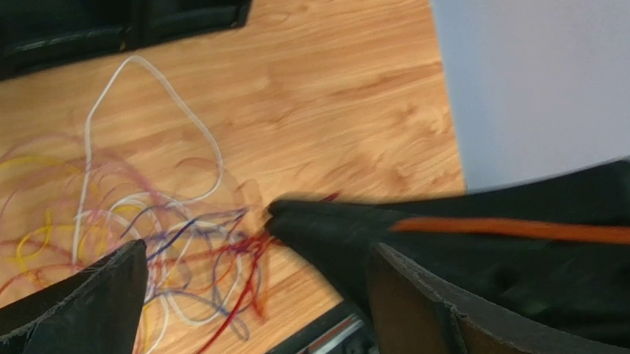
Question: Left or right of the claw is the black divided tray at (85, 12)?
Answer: Left.

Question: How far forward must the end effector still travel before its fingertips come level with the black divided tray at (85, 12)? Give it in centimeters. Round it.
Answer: 30 cm.

